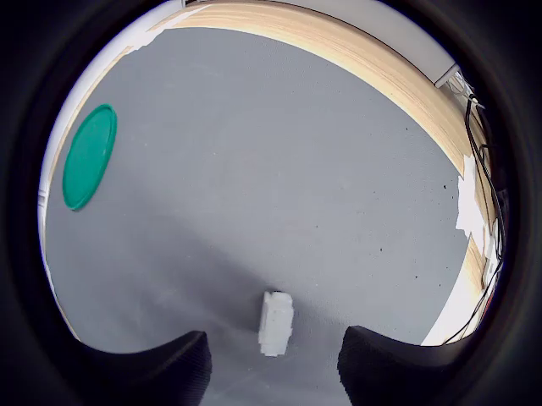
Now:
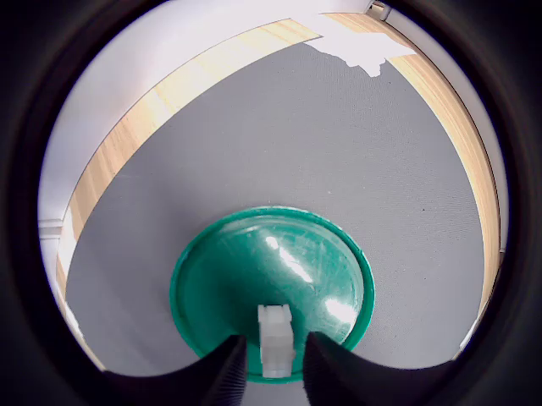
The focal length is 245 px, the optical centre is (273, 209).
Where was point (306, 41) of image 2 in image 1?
[125, 53]
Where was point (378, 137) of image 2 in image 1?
[134, 65]
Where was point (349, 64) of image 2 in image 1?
[137, 48]
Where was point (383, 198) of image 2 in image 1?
[129, 83]
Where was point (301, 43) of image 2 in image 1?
[122, 56]
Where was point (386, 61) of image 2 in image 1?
[165, 29]
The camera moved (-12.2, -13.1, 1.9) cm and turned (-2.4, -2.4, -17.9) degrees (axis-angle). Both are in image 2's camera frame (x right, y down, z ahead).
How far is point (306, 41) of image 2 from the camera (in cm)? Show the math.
Match in image 1: (125, 53)
Lens distortion: too large to triangulate
Estimated depth ≈ 10.1 cm
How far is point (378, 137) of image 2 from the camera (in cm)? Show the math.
Match in image 1: (134, 65)
Lens distortion: too large to triangulate
Estimated depth ≈ 9.8 cm
